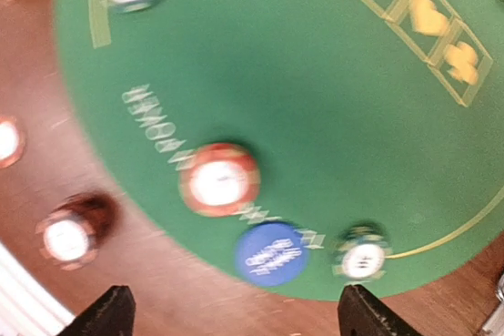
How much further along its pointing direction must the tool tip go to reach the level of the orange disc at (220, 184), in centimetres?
8.9 cm in the pointing direction.
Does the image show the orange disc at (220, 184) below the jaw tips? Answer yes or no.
No.
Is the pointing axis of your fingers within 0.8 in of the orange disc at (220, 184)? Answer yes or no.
Yes
